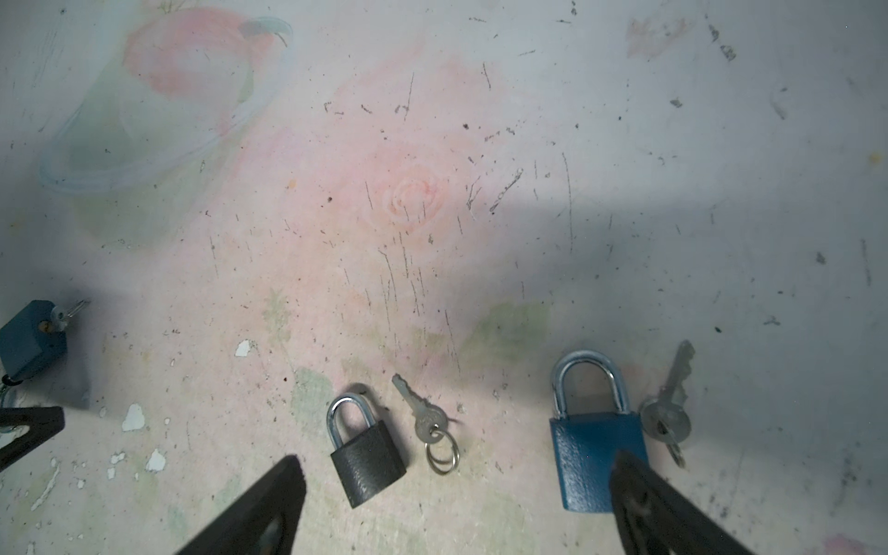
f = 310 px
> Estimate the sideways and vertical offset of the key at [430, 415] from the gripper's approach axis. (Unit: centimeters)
0.9 to the left; 4.2 down
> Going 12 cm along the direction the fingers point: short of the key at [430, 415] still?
no
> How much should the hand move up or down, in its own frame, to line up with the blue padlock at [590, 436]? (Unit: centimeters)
2.6 down
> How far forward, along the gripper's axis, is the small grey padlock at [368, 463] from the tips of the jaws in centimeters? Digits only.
4.5
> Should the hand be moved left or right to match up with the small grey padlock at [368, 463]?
left
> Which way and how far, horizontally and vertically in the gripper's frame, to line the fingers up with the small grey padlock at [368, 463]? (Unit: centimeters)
4.1 to the left; 5.9 down
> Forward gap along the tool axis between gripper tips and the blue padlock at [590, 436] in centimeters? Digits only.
3.2
